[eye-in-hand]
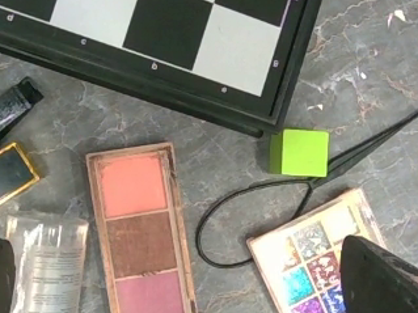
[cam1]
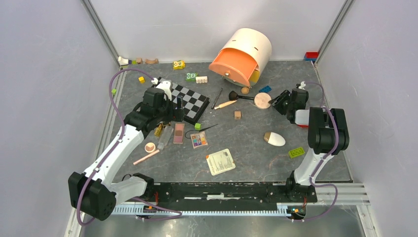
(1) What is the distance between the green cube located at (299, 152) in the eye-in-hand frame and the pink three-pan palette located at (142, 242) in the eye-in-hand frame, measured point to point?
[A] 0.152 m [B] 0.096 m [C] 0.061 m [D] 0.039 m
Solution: B
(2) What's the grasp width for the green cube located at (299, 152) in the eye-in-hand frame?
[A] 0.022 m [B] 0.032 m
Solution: B
